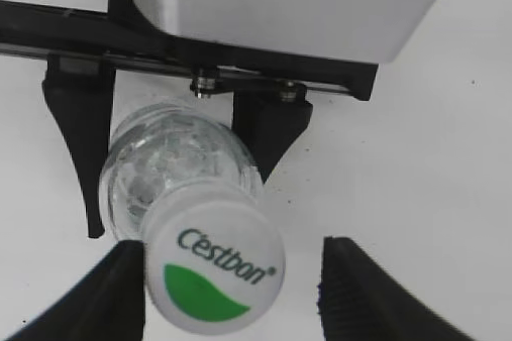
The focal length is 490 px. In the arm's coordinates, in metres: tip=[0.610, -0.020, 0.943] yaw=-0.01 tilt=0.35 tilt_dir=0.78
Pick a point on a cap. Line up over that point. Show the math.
Cap: at (216, 268)
Spot straight below the gripper: (237, 277)
Error right in the image ≈ -0.010 m
Error up in the image ≈ 0.011 m
Image right, in the arm's axes = (cos(yaw), sin(yaw)) = (cos(-0.01), sin(-0.01)) = (1.000, -0.010)
Image up, in the arm's axes = (-sin(yaw), cos(yaw)) = (0.010, 1.000)
Move = error right * image right + error up * image up = -0.010 * (1.000, -0.010) + 0.011 * (0.010, 1.000) = (-0.010, 0.011) m
Goal = tip + move = (0.610, -0.020) + (-0.010, 0.011) = (0.600, -0.009) m
Length of the move = sqrt((-0.010)^2 + 0.011^2) = 0.015 m
Lined up before moving (within 0.02 m)? 0.015 < 0.02, so yes
